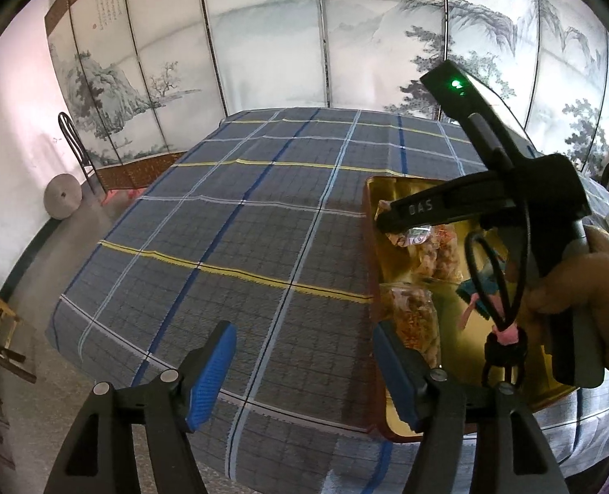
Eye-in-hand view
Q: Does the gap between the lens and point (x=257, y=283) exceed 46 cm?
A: no
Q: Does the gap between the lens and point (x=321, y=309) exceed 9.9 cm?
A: yes
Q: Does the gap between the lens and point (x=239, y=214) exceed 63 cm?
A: no
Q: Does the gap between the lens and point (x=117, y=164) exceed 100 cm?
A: yes
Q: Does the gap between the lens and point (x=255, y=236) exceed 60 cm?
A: no
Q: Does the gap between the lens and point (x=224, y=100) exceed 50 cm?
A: yes
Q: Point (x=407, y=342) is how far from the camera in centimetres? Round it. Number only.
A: 15
